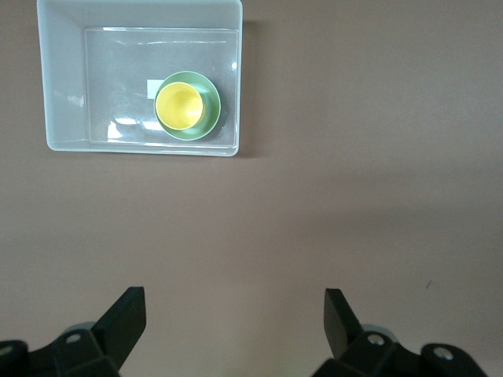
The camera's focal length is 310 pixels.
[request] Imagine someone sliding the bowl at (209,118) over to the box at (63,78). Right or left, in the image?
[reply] left
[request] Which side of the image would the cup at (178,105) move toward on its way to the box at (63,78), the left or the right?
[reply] left
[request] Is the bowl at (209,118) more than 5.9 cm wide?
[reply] yep
